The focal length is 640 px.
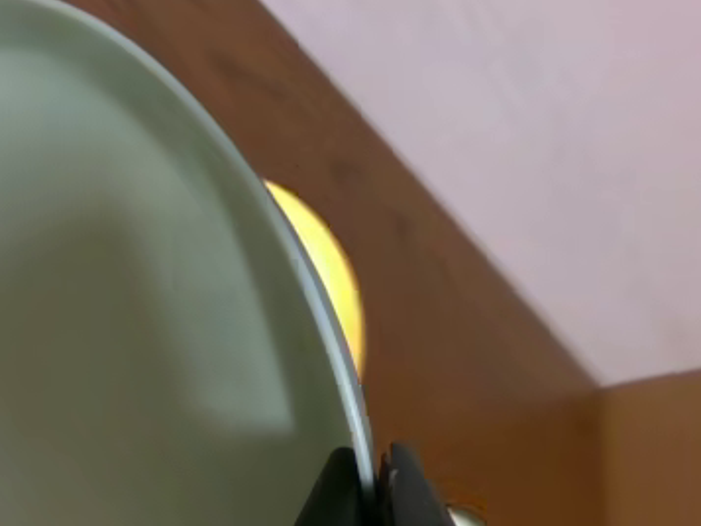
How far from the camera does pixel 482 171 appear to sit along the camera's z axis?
664mm

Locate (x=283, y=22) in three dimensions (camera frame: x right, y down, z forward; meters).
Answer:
(-0.059, -0.215, 0.570)

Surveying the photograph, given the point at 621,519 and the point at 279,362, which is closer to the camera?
the point at 279,362

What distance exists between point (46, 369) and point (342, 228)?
0.425 meters

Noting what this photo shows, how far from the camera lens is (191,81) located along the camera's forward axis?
467 millimetres

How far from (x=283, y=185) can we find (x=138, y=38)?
0.489ft

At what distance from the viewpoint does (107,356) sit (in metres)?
0.124

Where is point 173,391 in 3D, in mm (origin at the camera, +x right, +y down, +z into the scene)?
(-32, 24, 117)

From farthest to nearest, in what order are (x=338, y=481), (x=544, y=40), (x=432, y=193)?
(x=432, y=193) → (x=544, y=40) → (x=338, y=481)

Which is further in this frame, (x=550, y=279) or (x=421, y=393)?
(x=550, y=279)

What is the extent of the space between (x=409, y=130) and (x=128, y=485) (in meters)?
0.554

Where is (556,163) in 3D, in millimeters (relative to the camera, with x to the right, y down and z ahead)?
(207, -100, 637)

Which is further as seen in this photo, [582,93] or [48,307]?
[582,93]

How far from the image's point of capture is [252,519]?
0.112m

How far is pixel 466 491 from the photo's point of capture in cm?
56.1

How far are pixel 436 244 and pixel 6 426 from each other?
1.812 feet

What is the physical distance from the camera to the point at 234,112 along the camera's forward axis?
1.613ft

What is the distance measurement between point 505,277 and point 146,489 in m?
0.675

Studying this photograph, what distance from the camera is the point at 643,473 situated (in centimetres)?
79.4

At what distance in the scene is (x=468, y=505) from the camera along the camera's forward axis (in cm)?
55.6

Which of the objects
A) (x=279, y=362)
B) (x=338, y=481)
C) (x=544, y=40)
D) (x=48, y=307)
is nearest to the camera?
(x=338, y=481)

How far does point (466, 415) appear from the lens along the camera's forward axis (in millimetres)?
600

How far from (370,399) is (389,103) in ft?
0.944
